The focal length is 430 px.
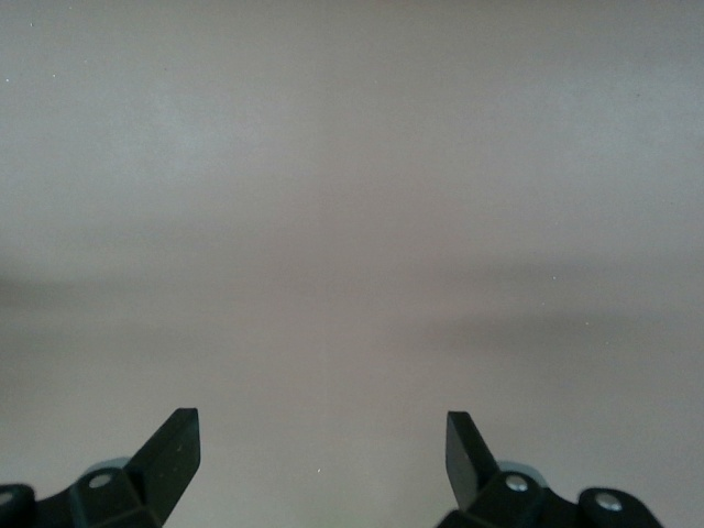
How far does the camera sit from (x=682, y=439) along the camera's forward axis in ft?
1.939

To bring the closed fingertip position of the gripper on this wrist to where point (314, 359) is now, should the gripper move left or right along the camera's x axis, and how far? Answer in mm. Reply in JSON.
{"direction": "left", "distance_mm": 44}

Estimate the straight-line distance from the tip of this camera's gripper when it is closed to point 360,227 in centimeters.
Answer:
39.6

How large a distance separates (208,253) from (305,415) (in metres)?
0.259

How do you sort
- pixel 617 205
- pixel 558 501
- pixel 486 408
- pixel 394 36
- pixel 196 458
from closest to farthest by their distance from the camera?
pixel 558 501, pixel 196 458, pixel 394 36, pixel 617 205, pixel 486 408

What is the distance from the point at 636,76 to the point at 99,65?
2.126 feet

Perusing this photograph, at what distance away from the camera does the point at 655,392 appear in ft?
1.900

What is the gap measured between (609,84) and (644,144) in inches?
3.39

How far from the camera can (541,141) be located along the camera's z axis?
0.521 metres

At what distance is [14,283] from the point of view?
0.565m

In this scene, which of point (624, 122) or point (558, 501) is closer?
point (558, 501)

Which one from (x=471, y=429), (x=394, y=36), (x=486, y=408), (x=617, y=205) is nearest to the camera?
(x=471, y=429)

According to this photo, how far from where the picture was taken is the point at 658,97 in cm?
50.9

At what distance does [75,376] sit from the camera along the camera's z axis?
1.930 ft

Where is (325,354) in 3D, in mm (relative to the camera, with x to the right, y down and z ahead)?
(-40, 120, 577)

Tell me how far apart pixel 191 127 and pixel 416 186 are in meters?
0.288

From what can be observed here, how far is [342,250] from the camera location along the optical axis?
55.0 cm

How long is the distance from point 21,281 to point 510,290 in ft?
2.136

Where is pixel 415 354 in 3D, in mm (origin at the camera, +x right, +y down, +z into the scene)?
(82, 120, 575)

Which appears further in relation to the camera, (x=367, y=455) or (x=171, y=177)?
(x=367, y=455)

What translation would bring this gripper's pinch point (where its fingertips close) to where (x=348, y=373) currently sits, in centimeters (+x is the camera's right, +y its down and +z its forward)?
(0.2, 8.7, 41.8)

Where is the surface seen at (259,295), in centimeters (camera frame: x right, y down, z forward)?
(-12.6, 3.9, 56.3)

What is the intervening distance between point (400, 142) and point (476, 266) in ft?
0.609

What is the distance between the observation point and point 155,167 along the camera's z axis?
534 millimetres

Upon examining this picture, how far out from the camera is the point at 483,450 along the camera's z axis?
12.1 centimetres

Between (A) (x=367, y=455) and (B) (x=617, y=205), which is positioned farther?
(A) (x=367, y=455)

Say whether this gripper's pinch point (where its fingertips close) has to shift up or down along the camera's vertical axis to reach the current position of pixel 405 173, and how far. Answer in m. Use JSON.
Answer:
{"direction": "up", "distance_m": 0.175}
